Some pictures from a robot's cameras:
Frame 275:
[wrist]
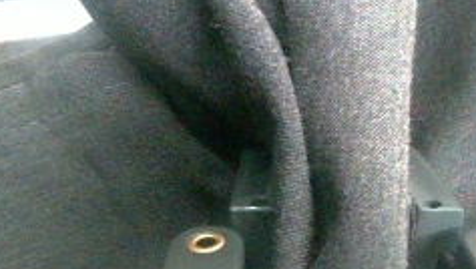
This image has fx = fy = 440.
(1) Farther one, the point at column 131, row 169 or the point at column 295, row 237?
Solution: point at column 131, row 169
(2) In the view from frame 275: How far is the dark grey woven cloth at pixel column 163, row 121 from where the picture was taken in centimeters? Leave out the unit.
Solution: 13.6
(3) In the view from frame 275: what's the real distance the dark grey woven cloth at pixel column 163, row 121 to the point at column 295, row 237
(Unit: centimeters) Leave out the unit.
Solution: 7.3
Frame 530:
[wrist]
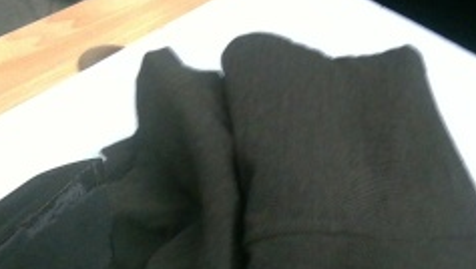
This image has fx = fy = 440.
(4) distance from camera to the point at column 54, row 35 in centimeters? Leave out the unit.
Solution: 41.1
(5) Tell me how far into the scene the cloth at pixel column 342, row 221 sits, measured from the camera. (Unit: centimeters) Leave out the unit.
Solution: 15.8
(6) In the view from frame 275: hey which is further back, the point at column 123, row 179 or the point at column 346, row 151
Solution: point at column 123, row 179
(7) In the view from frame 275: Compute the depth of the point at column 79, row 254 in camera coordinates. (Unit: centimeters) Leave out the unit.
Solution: 12.3
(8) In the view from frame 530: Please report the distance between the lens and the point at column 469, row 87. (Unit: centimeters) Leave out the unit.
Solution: 39.7
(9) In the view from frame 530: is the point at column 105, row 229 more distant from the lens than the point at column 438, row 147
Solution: no
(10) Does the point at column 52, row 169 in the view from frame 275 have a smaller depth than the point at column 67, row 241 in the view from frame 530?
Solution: no
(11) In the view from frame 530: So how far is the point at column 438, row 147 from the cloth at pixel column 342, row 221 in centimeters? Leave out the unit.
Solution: 8.1
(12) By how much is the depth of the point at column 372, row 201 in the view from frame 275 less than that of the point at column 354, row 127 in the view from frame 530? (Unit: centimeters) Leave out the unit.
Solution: 13.1
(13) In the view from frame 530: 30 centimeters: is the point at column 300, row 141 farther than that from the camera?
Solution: no
